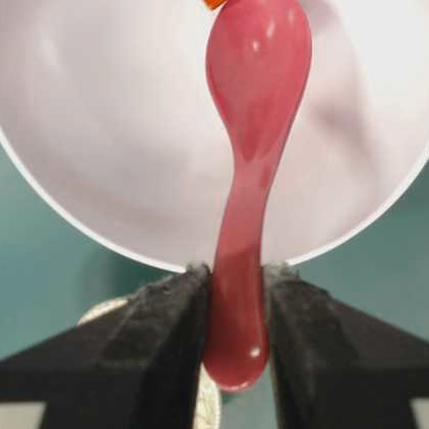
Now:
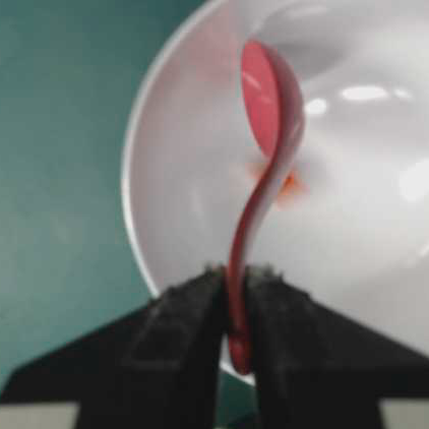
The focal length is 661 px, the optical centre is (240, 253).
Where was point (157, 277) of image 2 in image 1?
[34, 159]
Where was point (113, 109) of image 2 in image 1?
out of view
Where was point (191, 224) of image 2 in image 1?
[72, 96]
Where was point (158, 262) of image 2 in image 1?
[34, 143]
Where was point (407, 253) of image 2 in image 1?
[314, 117]
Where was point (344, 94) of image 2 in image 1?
out of view
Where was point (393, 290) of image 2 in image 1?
[300, 158]
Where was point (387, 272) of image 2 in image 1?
[294, 139]
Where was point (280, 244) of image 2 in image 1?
[178, 114]
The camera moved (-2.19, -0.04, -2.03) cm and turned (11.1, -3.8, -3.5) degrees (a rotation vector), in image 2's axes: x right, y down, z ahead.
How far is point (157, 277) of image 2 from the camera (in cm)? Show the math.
In image 1: (34, 159)
Lens distortion: small
Corrected for the turn = (34, 159) rotated by (-11.1, 3.8, 3.5) degrees = (85, 277)
Disparity in x = 85 - 157 = -72 px
Pixels from centre = 85 - 240 = -155 px
Depth = (focal length * move right - pixels from centre * move ahead) / disparity = (661 * (-2.19) - (-155) * (-2.03)) / (-72) = (-1447.59 - 314.65) / (-72) = -1762.24 / (-72) = 24.5 cm
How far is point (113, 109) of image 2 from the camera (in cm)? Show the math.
In image 1: out of view, so can't triangulate
Estimated depth ~ 31.4 cm
